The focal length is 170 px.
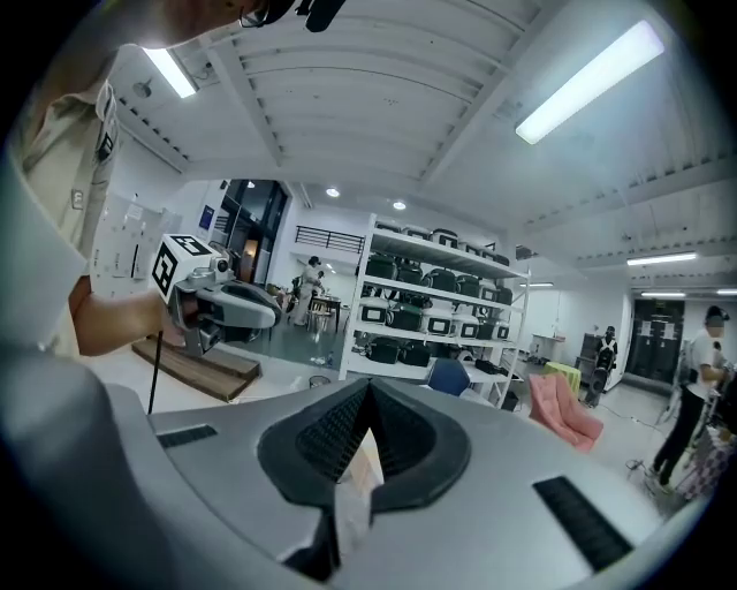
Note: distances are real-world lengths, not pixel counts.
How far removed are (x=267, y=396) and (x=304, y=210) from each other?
7.352 m

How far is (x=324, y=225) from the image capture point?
698.1cm

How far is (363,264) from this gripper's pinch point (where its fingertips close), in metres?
1.381

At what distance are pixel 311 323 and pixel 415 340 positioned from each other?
2.927 metres

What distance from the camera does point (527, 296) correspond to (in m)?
1.672

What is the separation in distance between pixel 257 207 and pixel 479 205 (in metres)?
6.158

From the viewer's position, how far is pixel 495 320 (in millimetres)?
1824

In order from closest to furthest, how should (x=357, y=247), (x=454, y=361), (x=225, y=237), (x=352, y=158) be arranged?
(x=454, y=361) < (x=352, y=158) < (x=225, y=237) < (x=357, y=247)

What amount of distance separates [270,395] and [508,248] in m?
3.729

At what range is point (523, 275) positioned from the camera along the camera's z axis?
1.659m

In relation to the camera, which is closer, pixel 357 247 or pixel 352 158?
pixel 352 158

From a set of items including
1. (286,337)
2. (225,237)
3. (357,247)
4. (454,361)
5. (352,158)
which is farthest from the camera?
(357,247)

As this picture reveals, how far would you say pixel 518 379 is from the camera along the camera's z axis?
6.262 ft

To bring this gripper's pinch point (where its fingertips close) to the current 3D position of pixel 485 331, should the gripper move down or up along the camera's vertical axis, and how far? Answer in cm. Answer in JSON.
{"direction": "down", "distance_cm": 37.4}

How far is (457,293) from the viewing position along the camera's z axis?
173.4cm

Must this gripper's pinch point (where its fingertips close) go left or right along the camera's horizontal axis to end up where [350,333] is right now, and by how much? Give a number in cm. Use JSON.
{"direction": "left", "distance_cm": 16.6}

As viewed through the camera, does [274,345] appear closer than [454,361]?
No

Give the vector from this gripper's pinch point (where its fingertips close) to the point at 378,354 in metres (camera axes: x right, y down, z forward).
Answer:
(0.077, 0.547, 1.546)

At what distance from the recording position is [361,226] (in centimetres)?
706.9

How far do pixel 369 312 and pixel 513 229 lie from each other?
2.599 m

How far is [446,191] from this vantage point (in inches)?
81.06

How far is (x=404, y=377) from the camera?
58.54 inches

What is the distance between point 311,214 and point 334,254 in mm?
2077

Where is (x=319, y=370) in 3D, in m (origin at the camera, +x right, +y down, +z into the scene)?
(-0.642, 0.960, 2.011)

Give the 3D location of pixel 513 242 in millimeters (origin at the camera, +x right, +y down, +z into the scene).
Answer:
(2180, -781, 2184)

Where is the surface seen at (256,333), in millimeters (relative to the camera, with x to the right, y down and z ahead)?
(-178, 62, 237)

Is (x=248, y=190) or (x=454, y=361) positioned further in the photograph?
(x=248, y=190)
